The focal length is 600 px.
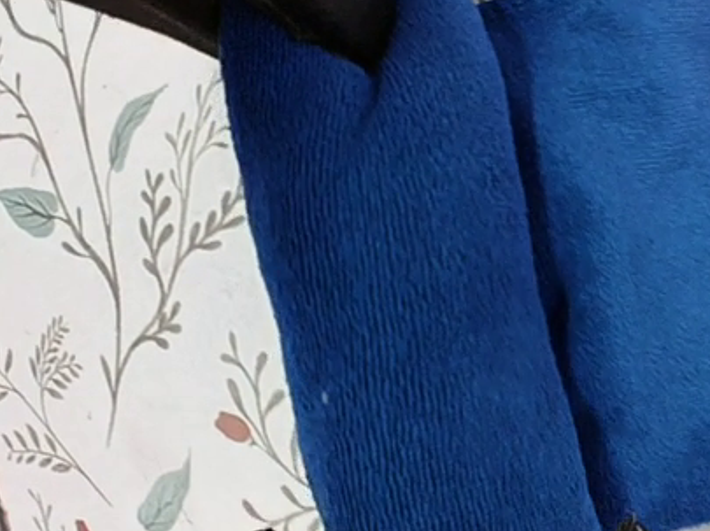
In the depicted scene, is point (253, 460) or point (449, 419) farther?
point (253, 460)

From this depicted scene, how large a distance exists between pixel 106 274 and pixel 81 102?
5.5 cm

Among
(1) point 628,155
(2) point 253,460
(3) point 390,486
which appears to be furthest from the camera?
(2) point 253,460

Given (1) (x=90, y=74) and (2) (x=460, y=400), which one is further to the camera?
(1) (x=90, y=74)

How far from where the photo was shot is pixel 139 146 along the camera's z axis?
16.5cm

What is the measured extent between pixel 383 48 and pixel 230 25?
1.22 inches

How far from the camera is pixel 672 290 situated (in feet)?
0.395

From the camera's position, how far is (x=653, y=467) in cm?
11.9

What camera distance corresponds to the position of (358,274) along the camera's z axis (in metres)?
0.102

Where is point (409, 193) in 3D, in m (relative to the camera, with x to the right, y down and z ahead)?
(0.009, -0.012, 0.103)

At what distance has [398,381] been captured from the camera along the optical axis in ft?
0.327

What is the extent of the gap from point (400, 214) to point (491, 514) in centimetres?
5.4

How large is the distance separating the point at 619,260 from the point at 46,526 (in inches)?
7.53

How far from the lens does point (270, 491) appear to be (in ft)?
0.495

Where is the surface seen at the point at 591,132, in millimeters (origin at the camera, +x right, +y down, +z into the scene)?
(53, -30, 125)

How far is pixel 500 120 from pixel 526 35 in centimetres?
3.6

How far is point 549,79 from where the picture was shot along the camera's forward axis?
0.420 feet

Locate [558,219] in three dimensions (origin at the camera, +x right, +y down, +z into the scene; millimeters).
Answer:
(45, -10, 128)

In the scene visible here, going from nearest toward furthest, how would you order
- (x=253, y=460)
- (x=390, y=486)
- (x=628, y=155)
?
(x=390, y=486) < (x=628, y=155) < (x=253, y=460)

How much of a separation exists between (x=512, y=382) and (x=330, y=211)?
0.144 feet

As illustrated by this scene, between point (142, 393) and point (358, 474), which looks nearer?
point (358, 474)

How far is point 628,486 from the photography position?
0.121 m

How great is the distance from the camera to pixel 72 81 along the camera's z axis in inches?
6.80
